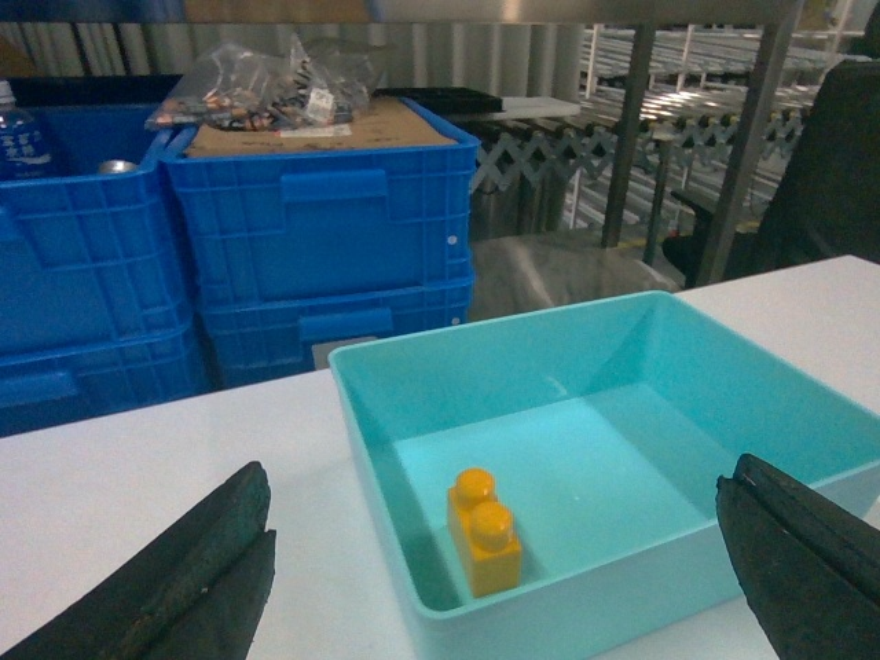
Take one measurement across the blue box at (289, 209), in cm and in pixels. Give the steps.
Actual size ≈ 29.2 cm
Edge pixels: (188, 221), (468, 188)
Apparent size = √((468 - 188)² + (221 - 188)²) = 282 px
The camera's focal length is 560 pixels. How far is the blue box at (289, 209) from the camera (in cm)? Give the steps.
Depth = focal length × actual size / apparent size = 560 × 29.2 / 282 = 58.0 cm
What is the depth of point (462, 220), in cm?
63.8
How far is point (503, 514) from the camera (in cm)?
33.1
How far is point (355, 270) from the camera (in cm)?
62.1
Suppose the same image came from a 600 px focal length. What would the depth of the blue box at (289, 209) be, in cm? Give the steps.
Depth = focal length × actual size / apparent size = 600 × 29.2 / 282 = 62.1 cm
